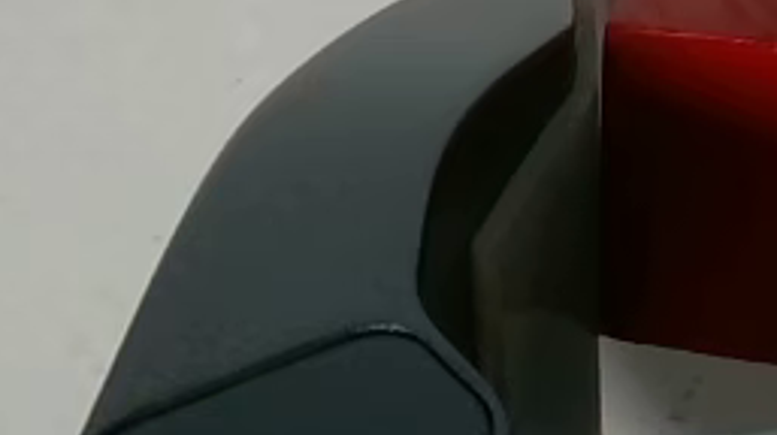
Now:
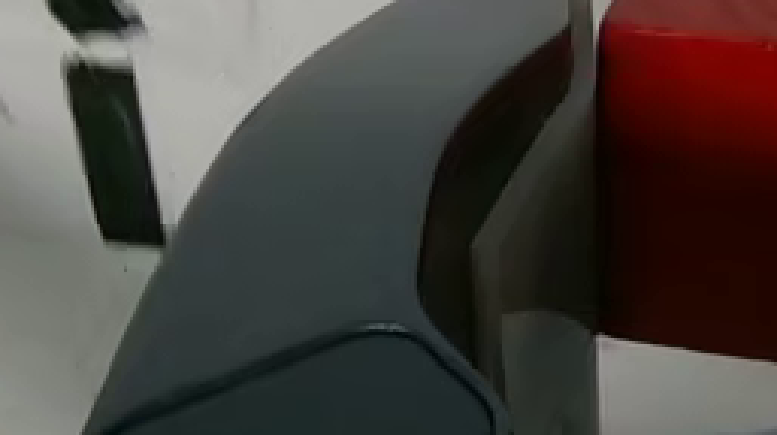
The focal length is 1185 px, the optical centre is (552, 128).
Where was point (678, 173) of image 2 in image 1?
moved
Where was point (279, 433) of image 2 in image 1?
on the gripper
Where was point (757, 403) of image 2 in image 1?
out of view
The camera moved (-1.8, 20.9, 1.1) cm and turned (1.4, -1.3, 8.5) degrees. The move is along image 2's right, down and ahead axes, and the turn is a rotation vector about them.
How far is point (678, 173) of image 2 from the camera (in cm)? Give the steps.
Match in image 1: it moved, so can't triangulate
Depth ≈ 11.4 cm
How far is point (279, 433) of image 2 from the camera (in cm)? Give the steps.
Match in image 1: it moves with the camera, so can't triangulate
Depth ≈ 7.0 cm
